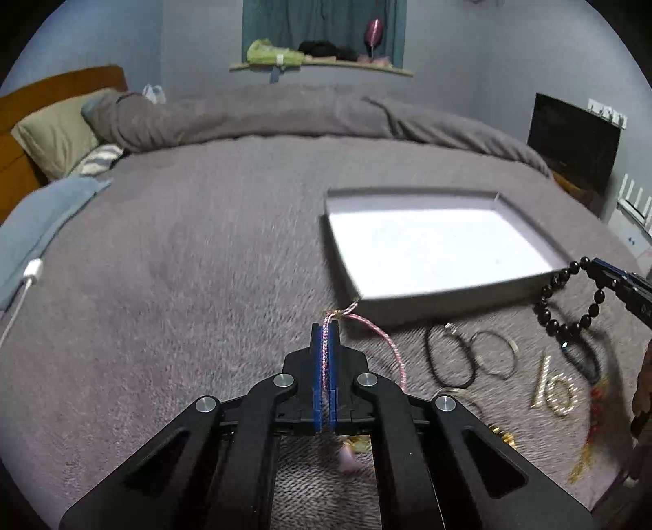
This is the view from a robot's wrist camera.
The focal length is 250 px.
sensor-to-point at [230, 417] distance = 7 cm
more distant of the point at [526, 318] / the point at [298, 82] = The point at [298, 82]
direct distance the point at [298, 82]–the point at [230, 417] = 235 cm
